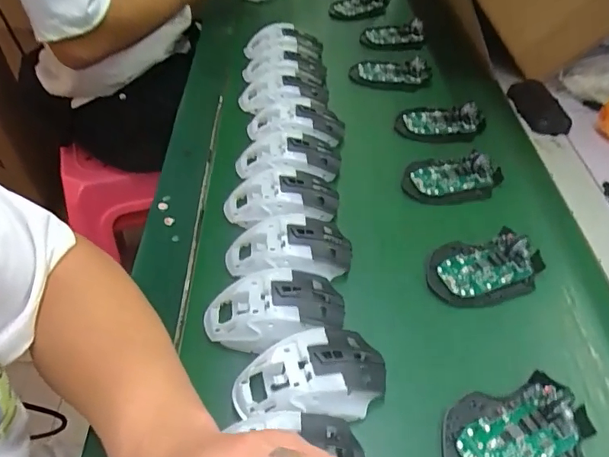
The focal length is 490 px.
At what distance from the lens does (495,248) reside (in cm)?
47.5

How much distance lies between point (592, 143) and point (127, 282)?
59.3cm

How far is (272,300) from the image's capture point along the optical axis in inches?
15.55

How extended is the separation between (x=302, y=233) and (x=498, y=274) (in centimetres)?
19.0

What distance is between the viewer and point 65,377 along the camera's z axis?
1.051ft

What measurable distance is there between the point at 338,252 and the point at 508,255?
0.165 metres

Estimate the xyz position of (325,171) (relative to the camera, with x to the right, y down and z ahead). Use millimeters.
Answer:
(23, -64, 541)

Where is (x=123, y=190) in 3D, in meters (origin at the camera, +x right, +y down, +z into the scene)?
(-0.333, -0.070, 0.902)

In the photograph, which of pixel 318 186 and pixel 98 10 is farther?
pixel 98 10

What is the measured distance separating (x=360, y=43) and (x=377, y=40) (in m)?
0.031

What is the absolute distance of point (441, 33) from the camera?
774 millimetres

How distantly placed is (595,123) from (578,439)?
1.462 feet

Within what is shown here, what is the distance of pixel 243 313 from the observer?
1.312 feet

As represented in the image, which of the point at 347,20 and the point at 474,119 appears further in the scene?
the point at 347,20

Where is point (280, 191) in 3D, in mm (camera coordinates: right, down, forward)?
(-24, -37, 488)

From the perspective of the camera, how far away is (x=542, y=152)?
24.20 inches

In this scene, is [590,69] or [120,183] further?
[120,183]

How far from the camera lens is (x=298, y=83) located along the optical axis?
2.074 feet

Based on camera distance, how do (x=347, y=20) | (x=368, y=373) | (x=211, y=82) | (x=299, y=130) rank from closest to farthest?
1. (x=368, y=373)
2. (x=299, y=130)
3. (x=211, y=82)
4. (x=347, y=20)

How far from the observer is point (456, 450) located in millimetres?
348

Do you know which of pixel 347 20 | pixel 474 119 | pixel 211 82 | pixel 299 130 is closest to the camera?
pixel 299 130

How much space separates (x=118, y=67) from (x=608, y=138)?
680 millimetres

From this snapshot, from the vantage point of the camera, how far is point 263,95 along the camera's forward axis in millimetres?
623
